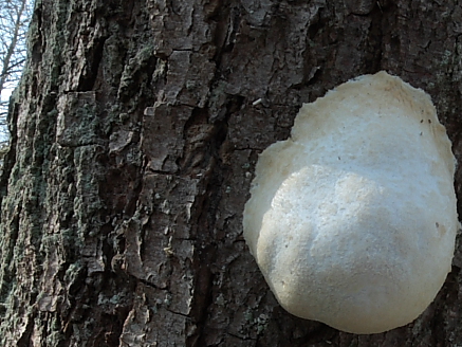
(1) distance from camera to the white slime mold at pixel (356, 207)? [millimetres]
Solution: 422 millimetres.
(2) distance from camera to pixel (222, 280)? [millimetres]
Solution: 430 millimetres.
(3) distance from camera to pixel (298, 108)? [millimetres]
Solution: 431 millimetres.
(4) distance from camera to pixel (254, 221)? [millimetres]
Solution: 432 millimetres.
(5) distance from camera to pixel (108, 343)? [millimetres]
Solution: 442 millimetres.
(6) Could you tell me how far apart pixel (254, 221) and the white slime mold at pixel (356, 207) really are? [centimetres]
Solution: 4.3 centimetres.
